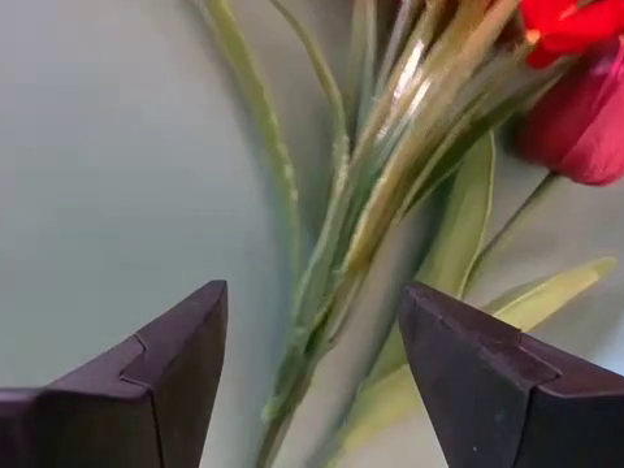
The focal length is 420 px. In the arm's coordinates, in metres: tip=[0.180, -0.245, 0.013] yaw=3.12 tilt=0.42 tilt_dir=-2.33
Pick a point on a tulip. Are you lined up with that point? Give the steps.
Tulip: pixel (596, 118)
Going straight down, the gripper lands at: (312, 295)
Offset right in the image ≈ 0.087 m
Offset up in the image ≈ 0.051 m
Image right, in the arm's axes = (cos(yaw), sin(yaw)) = (cos(3.12), sin(3.12)) = (-1.000, 0.022)
Image up, in the arm's axes = (-sin(yaw), cos(yaw)) = (-0.022, -1.000)
Move = offset right × image right + offset up × image up = 0.087 × (-1.000, 0.022) + 0.051 × (-0.022, -1.000) = (-0.088, -0.049) m
Goal = tip + move = (0.180, -0.245) + (-0.088, -0.049) = (0.092, -0.294) m
Length of the move = √((-0.088)² + (-0.049)²) = 0.101 m
Lined up (within 0.02 m)? 0.101 ≥ 0.02, so no
